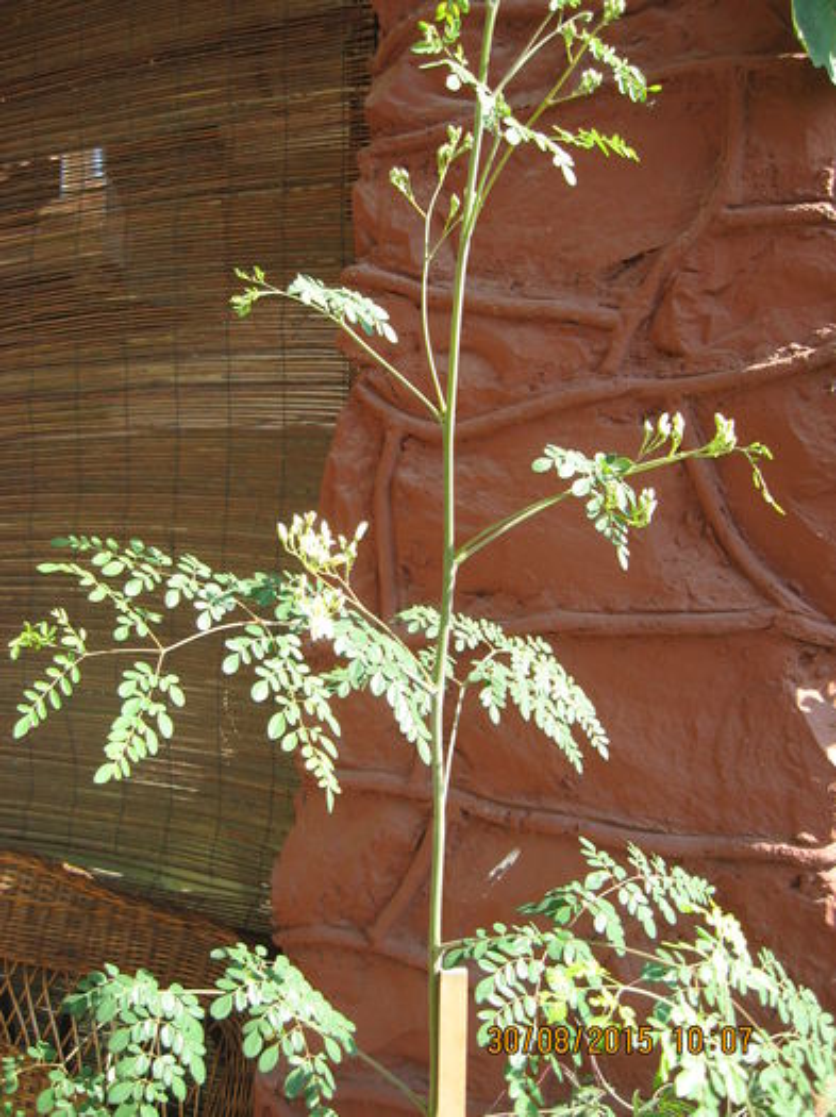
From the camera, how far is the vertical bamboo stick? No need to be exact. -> The depth is 1.3 meters.
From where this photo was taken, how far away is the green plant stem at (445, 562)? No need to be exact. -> Depth: 1.4 meters.
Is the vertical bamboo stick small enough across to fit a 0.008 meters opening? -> no
